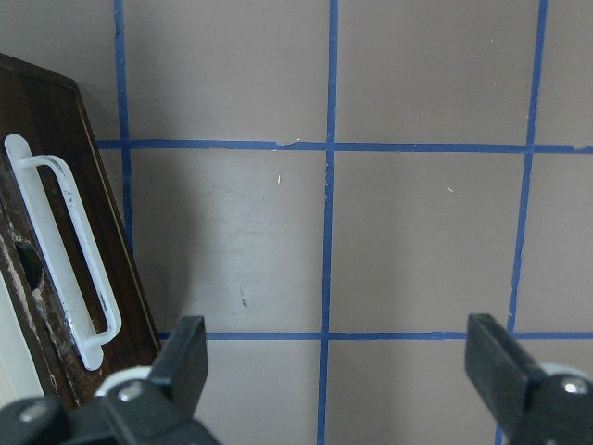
gripper line to the white handle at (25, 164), vertical (wrist cam): 0.044m up.
